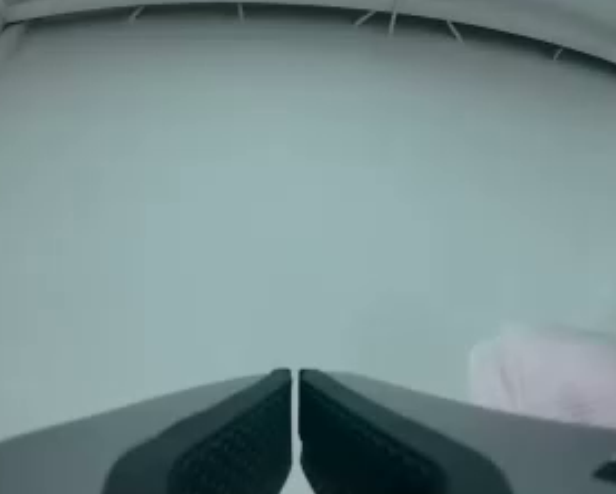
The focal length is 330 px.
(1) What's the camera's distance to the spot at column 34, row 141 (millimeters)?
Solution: The depth is 1060 mm.
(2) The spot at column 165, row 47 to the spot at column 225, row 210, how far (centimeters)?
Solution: Approximately 88.5 cm.
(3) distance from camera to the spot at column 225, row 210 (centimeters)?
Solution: I'd estimate 102.8 cm.
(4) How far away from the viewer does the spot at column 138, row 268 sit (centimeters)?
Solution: 94.9 cm from the camera.
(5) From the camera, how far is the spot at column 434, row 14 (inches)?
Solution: That's 51.0 in.
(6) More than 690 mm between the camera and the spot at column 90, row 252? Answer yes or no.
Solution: yes
